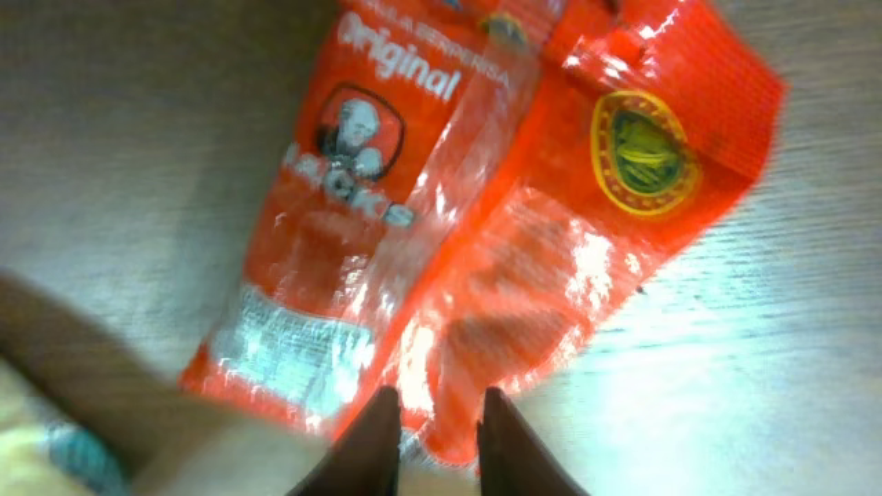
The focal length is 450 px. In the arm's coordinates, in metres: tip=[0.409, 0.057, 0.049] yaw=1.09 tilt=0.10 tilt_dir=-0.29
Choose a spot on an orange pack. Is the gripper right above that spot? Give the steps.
Orange pack: at (383, 305)
Going straight down, the gripper lands at: (435, 332)
Error right in the picture ≈ -0.012 m
Error up in the picture ≈ 0.011 m
Picture right, in the arm's axes = (cos(yaw), sin(yaw)) = (cos(1.09), sin(1.09)) = (0.462, 0.887)
Picture up, in the arm's axes = (-sin(yaw), cos(yaw)) = (-0.887, 0.462)
Move = error right · picture right + error up · picture up = -0.012 · (0.462, 0.887) + 0.011 · (-0.887, 0.462) = (-0.015, -0.006) m
Goal = tip + move = (0.409, 0.057) + (-0.015, -0.006) = (0.394, 0.051) m
Length of the move = √((-0.015)² + (-0.006)²) = 0.016 m
Lined up (within 0.02 m)? 0.016 < 0.02, so yes
